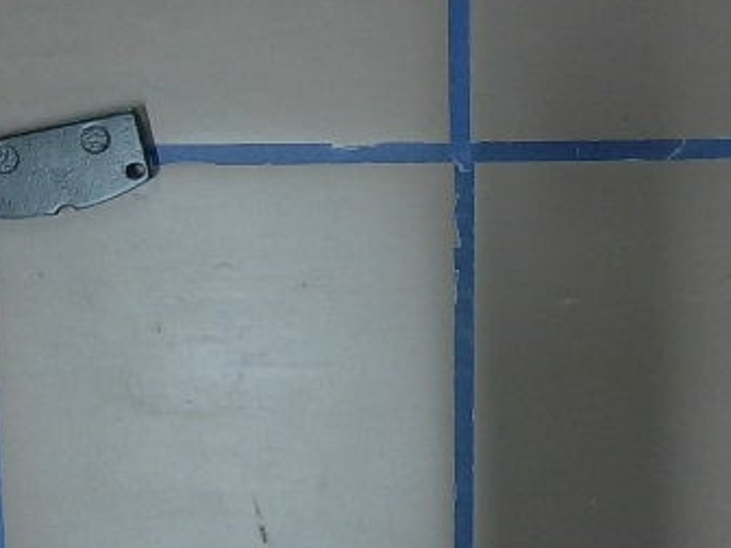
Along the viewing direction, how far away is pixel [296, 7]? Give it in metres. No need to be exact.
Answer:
0.48 m.
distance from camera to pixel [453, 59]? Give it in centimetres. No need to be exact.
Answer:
48 cm.
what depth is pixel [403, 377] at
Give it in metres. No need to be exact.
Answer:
0.50 m.
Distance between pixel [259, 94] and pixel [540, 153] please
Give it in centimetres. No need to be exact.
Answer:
14 cm.
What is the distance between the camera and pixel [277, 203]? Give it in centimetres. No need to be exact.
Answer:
49 cm.
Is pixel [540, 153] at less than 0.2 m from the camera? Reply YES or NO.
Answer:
NO.
